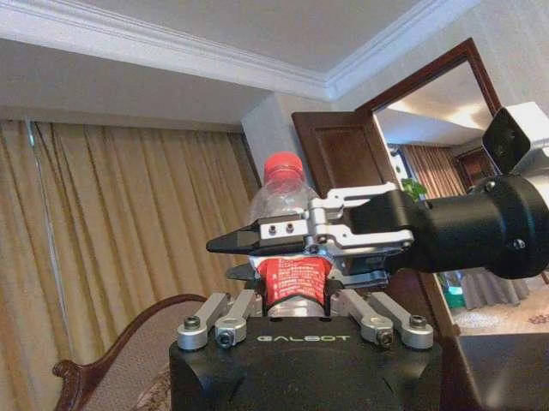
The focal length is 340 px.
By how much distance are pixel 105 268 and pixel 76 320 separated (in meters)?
0.341

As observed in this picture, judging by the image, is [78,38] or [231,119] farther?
[231,119]

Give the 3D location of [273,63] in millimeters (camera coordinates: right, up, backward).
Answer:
(-22, 1088, -2496)

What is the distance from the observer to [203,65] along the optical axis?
204.0 cm

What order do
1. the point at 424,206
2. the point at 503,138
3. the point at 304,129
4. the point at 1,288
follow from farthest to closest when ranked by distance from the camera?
the point at 304,129
the point at 1,288
the point at 503,138
the point at 424,206

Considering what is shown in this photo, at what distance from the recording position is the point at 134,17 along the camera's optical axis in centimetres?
173.8

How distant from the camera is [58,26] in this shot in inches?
59.24

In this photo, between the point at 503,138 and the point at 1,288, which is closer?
the point at 503,138

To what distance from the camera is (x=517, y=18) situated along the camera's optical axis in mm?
1988

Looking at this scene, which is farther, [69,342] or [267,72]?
[267,72]

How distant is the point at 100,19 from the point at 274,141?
1288 mm

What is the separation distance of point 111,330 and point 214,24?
1912 millimetres

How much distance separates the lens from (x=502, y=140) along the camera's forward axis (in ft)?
0.836

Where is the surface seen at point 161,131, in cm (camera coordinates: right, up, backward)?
(-91.6, 63.2, -269.7)

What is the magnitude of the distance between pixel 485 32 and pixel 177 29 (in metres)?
1.893

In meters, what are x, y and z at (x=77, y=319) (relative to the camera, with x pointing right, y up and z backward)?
(-1.106, -0.612, -1.868)

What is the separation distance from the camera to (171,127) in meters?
2.675

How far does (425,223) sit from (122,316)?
2235 mm

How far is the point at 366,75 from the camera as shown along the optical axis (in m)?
2.723

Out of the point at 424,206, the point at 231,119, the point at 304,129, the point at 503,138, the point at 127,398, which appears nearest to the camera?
the point at 424,206

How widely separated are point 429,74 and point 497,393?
7.574ft

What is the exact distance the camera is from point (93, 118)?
2.203 metres

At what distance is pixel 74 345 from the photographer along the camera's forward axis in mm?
1822
